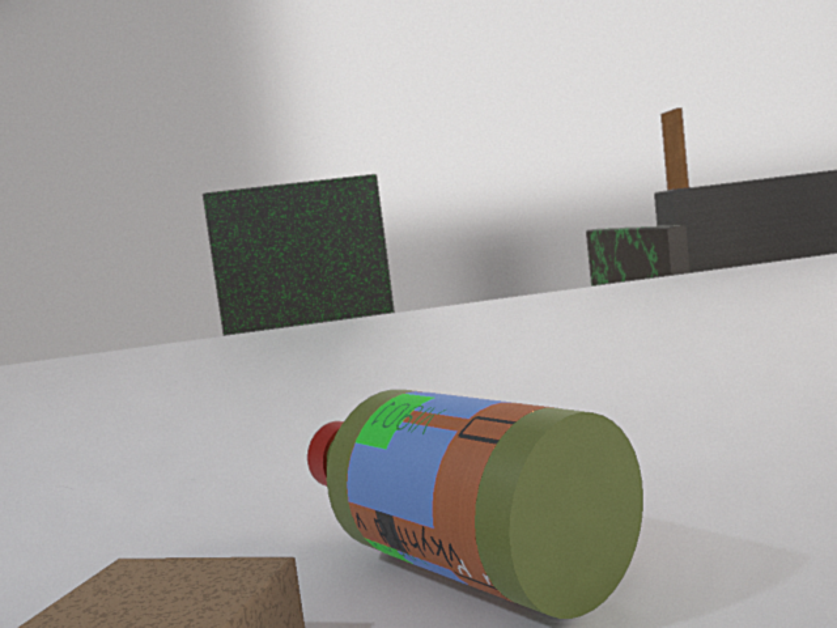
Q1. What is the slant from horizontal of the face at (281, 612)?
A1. approx. 90°

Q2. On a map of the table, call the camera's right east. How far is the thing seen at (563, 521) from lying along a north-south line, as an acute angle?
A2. approx. 39°

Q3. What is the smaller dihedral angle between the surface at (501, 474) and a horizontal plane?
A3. approx. 54°

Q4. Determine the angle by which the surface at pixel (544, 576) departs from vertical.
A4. approx. 0°

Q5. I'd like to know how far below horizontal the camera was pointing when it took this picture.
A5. approx. 6°

